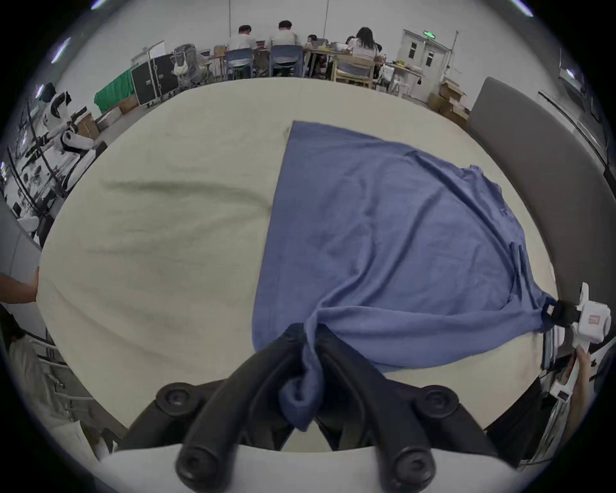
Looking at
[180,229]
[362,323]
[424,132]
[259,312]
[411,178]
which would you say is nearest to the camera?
[362,323]

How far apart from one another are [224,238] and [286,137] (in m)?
0.275

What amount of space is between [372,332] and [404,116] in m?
0.830

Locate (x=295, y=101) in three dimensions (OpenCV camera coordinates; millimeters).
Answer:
(-44, -512, 507)

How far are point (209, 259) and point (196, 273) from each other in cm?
2.4

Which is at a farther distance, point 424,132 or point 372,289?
point 424,132

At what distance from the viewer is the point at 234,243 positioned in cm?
21.3

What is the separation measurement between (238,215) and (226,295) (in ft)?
0.361

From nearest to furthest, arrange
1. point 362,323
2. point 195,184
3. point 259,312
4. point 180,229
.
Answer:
point 362,323 < point 259,312 < point 180,229 < point 195,184

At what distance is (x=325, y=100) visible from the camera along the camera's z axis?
53.9cm

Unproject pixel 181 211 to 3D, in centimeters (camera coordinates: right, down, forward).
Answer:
(-19.3, -5.5, 23.0)

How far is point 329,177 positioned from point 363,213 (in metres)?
0.088

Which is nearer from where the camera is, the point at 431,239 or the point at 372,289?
the point at 372,289

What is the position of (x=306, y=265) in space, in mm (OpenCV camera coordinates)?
(-2, 20, 206)

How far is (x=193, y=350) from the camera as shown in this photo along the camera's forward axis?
0.146m

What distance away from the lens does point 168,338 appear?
0.481 ft

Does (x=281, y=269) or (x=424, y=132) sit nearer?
(x=281, y=269)

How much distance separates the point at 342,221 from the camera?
0.241m

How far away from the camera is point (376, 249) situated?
0.223 metres

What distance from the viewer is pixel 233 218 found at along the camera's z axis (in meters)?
0.232

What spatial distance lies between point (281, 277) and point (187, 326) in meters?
0.120

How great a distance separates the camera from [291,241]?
22.0cm

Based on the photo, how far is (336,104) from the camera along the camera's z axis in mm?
519
